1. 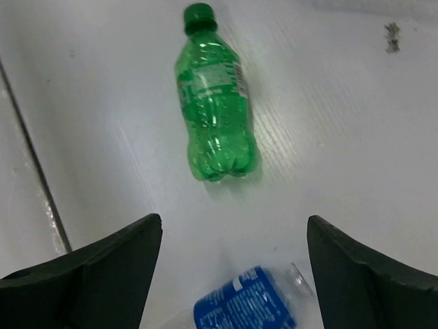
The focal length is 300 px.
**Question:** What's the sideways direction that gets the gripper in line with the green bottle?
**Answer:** Left

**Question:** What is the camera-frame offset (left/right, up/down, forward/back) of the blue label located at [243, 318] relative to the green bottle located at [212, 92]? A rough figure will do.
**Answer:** 25 mm to the right, 177 mm down, 17 mm back

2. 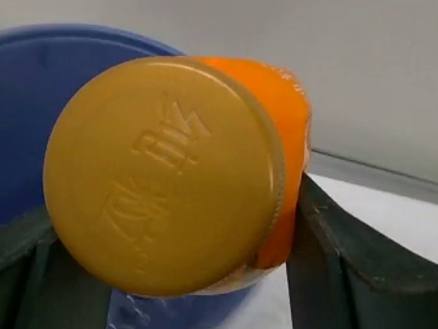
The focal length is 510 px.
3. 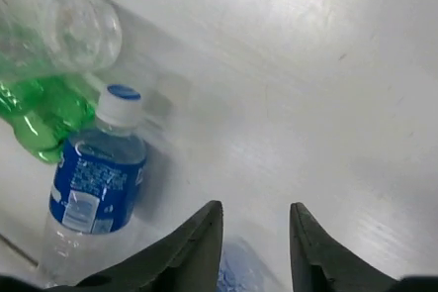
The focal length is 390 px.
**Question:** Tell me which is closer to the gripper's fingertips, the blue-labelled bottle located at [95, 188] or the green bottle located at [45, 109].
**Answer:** The blue-labelled bottle

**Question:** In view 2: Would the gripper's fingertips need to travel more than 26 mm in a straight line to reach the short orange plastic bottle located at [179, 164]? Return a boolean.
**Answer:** True

